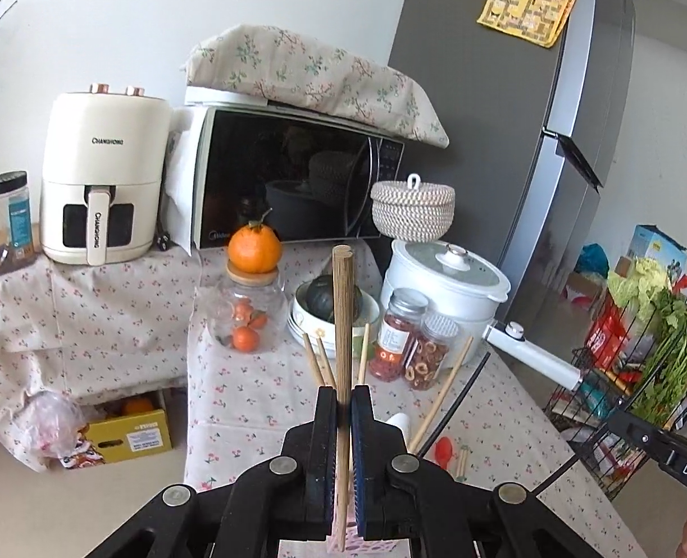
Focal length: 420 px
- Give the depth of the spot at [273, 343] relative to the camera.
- 57 centimetres.
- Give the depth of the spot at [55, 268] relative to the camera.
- 44 centimetres.
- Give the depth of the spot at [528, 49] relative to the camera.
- 63 centimetres.
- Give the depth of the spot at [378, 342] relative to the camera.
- 55 centimetres.
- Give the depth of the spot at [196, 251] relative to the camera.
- 62 centimetres.
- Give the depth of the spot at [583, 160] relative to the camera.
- 78 centimetres.
